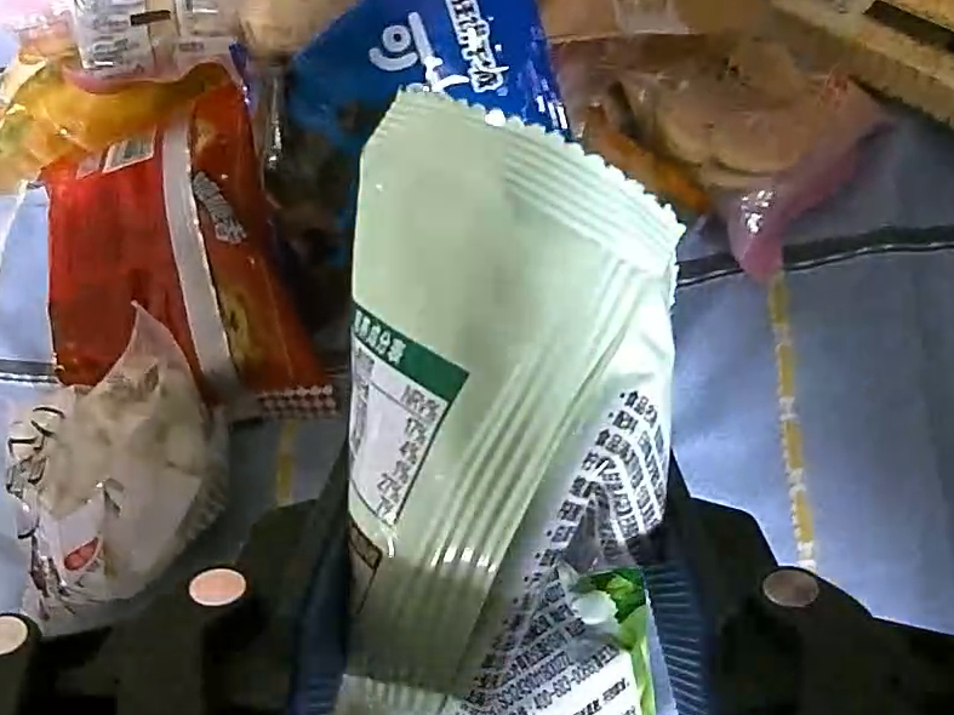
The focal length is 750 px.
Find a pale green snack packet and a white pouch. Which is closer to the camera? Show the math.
Pale green snack packet: pixel (503, 402), depth ≈ 8.9 cm
White pouch: pixel (115, 474), depth ≈ 17.2 cm
Comparison: 8.9 < 17.2
Closer: pale green snack packet
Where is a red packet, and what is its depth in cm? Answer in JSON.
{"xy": [165, 245], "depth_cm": 21.0}
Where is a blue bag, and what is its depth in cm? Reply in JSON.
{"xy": [444, 51], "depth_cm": 18.0}
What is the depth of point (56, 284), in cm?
20.9
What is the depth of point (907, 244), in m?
0.21
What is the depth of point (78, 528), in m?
0.17
